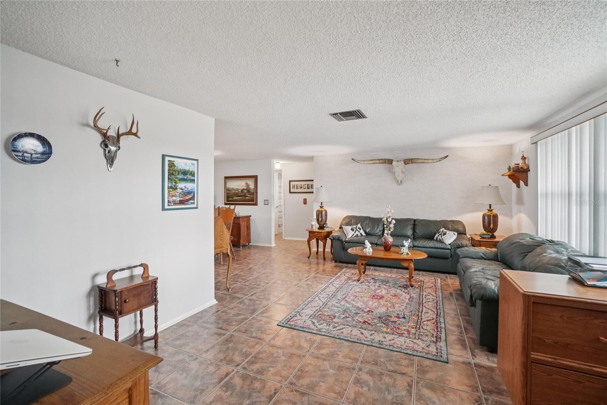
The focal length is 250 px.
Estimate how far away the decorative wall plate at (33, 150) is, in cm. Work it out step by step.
Endpoints: (9, 148), (52, 148)
True size ≈ 28.9 cm
Size in pixels = 52 - 9 = 43 px
Distance = focal length * true size / size in pixels = 250 * 28.9 / 43 = 168.0 cm
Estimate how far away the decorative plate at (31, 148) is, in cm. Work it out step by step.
Endpoints: (9, 147), (52, 147)
True size ≈ 29.0 cm
Size in pixels = 52 - 9 = 43 px
Distance = focal length * true size / size in pixels = 250 * 29.0 / 43 = 168.6 cm
